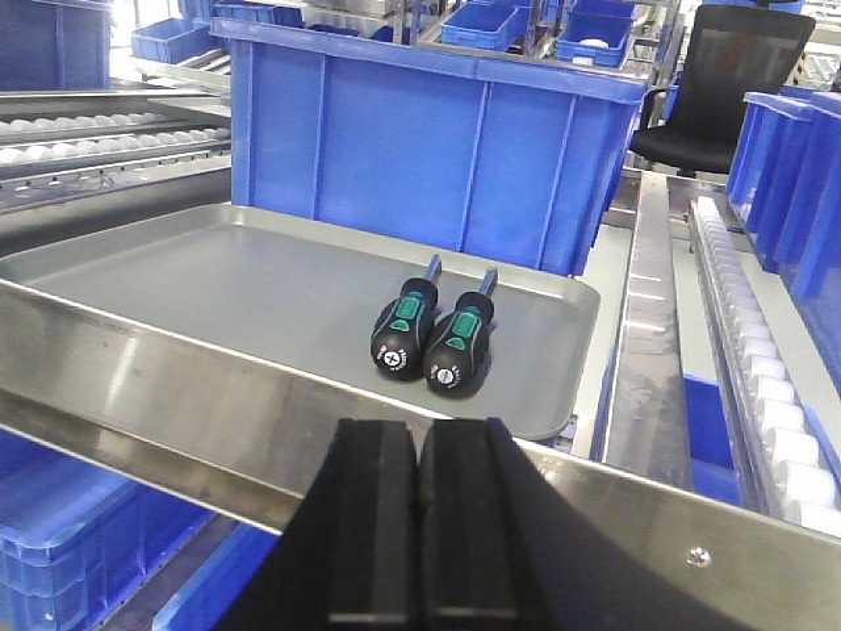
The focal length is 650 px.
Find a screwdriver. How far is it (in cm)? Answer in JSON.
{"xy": [404, 322], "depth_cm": 34.7}
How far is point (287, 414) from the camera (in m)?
0.309
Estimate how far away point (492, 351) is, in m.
0.397
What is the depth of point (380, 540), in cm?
8.1
